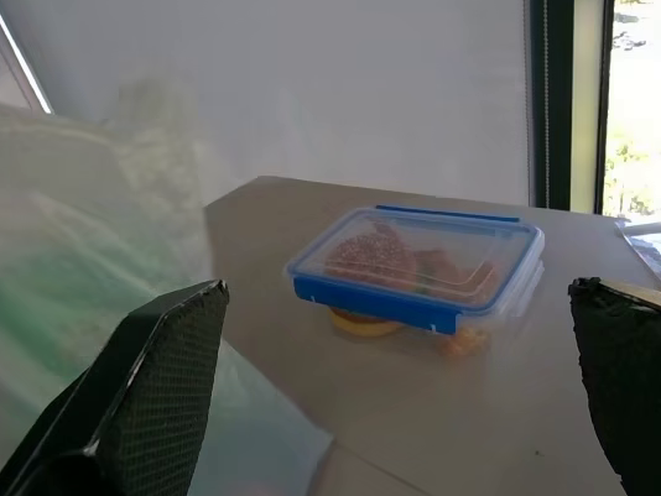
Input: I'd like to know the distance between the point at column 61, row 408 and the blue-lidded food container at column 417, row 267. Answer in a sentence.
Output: The blue-lidded food container at column 417, row 267 lies at a distance from the point at column 61, row 408 of about 34 cm.
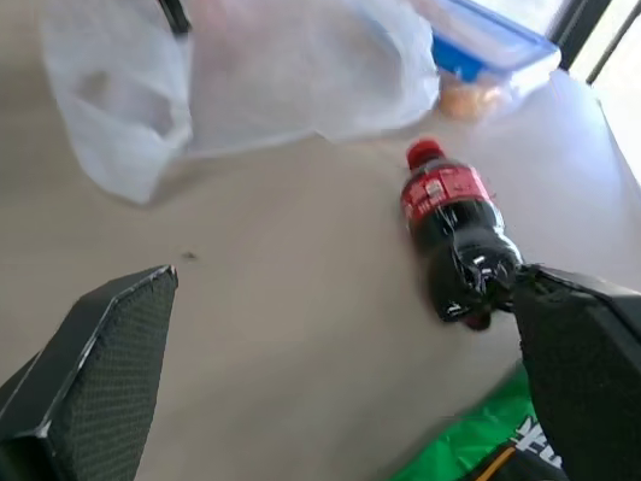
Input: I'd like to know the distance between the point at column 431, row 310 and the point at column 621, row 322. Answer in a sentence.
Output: The point at column 621, row 322 lies at a distance from the point at column 431, row 310 of about 24 cm.
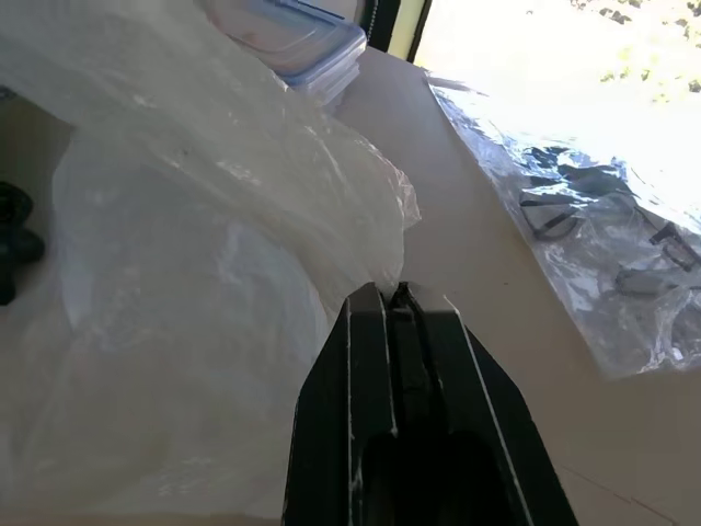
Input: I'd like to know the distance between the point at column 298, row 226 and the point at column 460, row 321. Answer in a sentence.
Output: The point at column 460, row 321 lies at a distance from the point at column 298, row 226 of about 5 cm.
